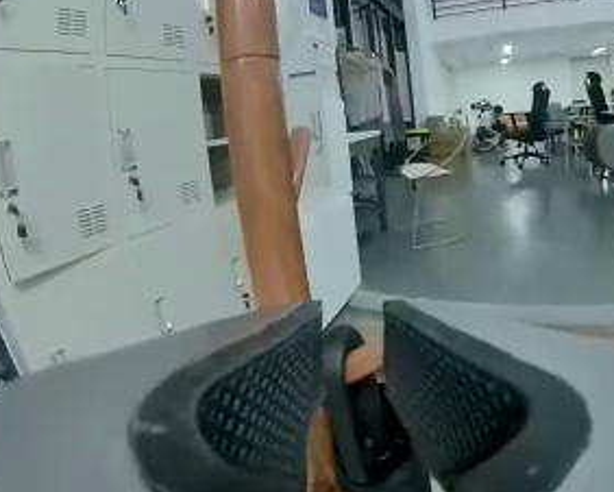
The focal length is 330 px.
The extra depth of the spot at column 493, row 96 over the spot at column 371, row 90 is 7 ft.
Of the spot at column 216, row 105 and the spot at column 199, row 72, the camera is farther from the spot at column 216, row 105.
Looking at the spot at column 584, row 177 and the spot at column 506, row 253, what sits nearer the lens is the spot at column 506, row 253.
